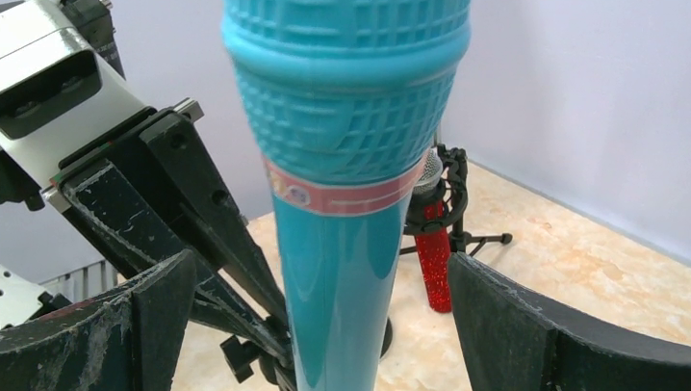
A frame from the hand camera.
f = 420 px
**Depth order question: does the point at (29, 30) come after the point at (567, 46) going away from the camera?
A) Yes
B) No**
B

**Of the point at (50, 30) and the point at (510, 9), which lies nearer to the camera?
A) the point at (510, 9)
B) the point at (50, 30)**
B

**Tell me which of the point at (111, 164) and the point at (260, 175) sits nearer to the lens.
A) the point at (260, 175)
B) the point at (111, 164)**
B

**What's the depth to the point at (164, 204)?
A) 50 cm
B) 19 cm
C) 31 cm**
B

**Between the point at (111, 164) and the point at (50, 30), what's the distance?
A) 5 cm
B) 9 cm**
A

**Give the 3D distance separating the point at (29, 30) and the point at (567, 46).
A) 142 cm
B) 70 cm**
B

